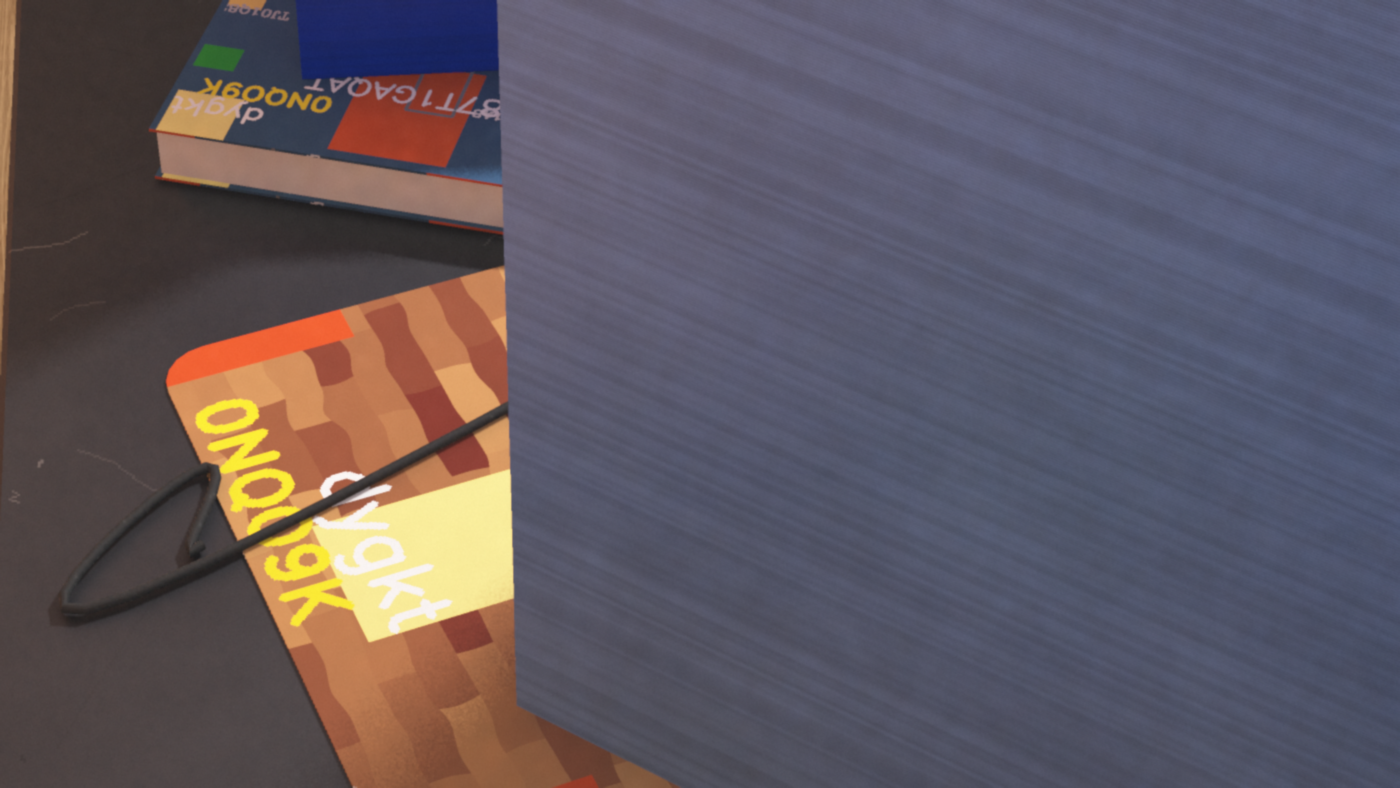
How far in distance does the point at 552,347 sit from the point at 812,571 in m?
0.077

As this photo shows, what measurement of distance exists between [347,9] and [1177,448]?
39.8 cm

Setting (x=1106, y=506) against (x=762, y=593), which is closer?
(x=1106, y=506)

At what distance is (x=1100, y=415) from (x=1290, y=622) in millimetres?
57

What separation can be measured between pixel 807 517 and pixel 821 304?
0.062 metres

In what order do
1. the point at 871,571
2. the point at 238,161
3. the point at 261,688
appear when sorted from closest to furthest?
1. the point at 871,571
2. the point at 261,688
3. the point at 238,161

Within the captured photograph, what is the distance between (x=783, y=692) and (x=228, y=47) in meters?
0.337

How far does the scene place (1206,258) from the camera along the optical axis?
0.569m

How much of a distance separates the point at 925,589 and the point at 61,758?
23.6 cm

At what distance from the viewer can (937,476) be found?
0.644m

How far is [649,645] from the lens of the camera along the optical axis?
0.735 m

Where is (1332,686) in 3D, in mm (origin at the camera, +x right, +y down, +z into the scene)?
(127, 59, 617)

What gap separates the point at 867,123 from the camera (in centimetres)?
59.5

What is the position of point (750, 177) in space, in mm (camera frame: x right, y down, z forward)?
(10, -44, 622)

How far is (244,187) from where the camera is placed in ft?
3.048

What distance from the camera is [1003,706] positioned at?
0.676 m

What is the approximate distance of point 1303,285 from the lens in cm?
56.0

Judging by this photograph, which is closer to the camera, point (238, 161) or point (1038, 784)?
point (1038, 784)

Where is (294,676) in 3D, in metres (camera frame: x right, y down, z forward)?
(-0.104, 0.073, 0.788)

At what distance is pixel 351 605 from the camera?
0.805 m

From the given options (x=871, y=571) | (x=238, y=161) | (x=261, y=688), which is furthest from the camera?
(x=238, y=161)

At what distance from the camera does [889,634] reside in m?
0.683

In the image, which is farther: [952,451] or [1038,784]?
[1038,784]
